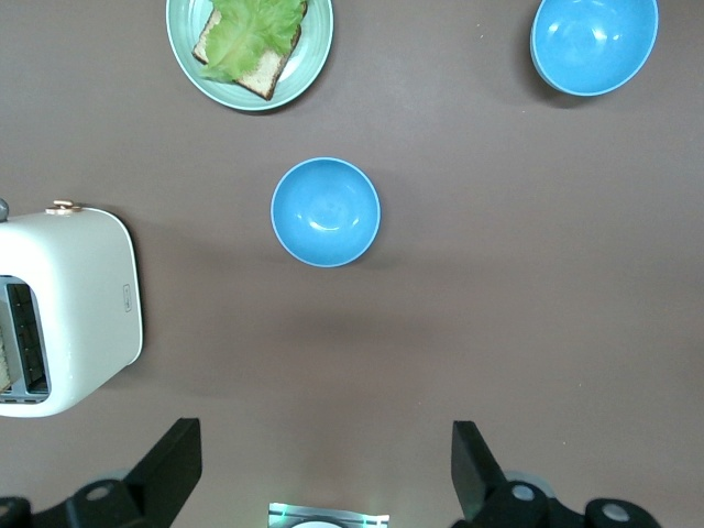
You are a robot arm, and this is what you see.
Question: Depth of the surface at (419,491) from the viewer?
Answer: Its depth is about 67.4 cm.

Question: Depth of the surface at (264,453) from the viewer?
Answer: Its depth is about 66.9 cm.

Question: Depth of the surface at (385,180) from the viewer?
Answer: Its depth is about 56.1 cm.

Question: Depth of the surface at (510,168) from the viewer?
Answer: Its depth is about 55.1 cm.

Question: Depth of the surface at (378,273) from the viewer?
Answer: Its depth is about 59.1 cm.

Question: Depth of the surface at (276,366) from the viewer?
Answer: Its depth is about 63.2 cm.

